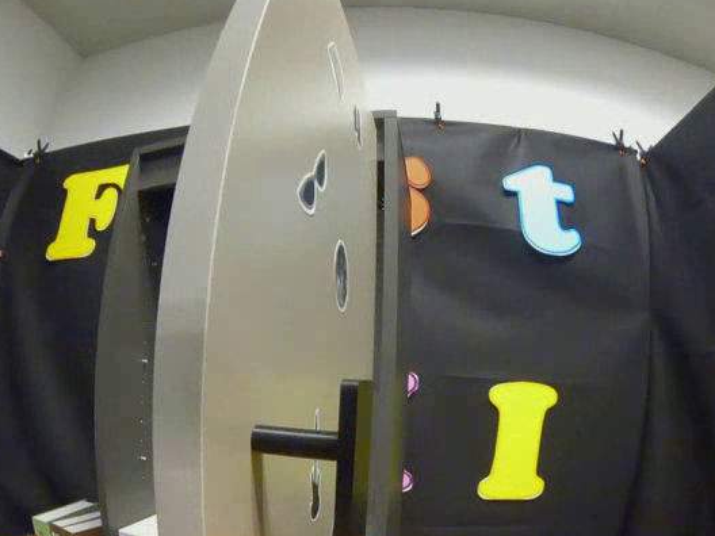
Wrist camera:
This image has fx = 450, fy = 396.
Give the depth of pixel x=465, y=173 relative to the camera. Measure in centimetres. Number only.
96.1
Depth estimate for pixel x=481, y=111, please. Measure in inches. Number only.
45.1
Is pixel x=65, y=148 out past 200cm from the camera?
No.
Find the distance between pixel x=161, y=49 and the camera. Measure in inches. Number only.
61.8
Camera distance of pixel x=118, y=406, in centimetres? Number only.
44.4
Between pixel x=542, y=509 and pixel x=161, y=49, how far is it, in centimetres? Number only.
225.1
